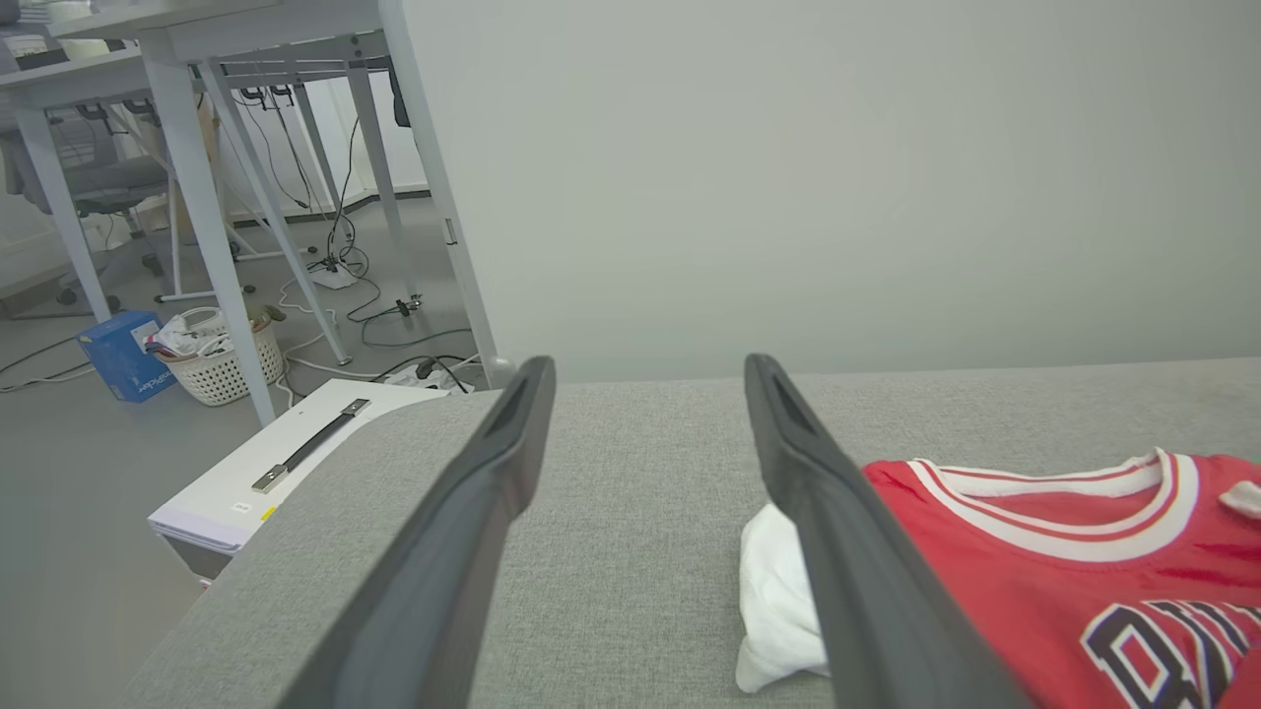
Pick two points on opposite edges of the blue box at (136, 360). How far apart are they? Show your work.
Real size ≈ 21.3 cm
Edge pixels: (111, 318), (156, 394)
Size in the image = √((156 - 111)² + (394 - 318)²) = 88 px
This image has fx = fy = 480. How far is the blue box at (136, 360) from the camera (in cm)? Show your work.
Distance from the camera = focal length · real size / size in the image = 480 · 21.3 / 88 = 116.2 cm
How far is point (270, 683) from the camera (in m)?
0.228
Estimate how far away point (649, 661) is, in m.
0.215
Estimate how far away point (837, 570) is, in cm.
6.5
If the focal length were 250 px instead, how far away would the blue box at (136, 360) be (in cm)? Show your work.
Distance from the camera = focal length · real size / size in the image = 250 · 21.3 / 88 = 60.5 cm
